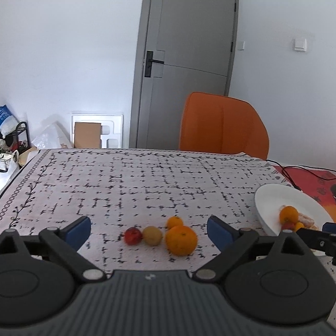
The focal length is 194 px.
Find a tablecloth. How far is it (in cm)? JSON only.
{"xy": [152, 181], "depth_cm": 36.9}
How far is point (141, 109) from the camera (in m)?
1.550
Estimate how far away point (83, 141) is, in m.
1.559
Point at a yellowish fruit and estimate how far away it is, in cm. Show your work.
Location: (152, 235)
Opposite edges: (142, 236), (163, 236)
Size in the image = 163 - 142 = 21 px
Actual size: about 2.6 cm
Depth = focal length * actual size / size in the image = 194 * 2.6 / 21 = 24.0 cm
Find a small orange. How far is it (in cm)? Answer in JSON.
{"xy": [175, 222], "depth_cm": 25.7}
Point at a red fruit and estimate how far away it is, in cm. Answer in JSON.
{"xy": [133, 236], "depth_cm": 23.2}
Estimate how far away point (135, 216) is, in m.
0.279
